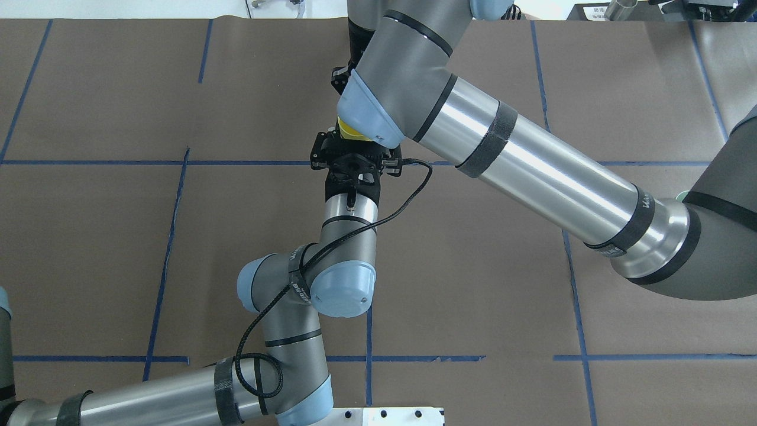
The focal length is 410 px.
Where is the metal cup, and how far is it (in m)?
(618, 10), 1.077 m
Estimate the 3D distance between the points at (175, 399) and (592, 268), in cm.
74.8
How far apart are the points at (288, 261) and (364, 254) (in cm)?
10.2
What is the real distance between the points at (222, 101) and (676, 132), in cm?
103.1
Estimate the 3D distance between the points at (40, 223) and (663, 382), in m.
1.243
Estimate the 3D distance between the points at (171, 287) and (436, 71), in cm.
67.2
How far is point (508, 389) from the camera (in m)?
0.741
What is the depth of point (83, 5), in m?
1.191
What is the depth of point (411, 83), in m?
0.380
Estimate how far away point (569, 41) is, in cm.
102.1
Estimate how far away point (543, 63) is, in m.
0.993
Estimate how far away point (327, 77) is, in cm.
97.8
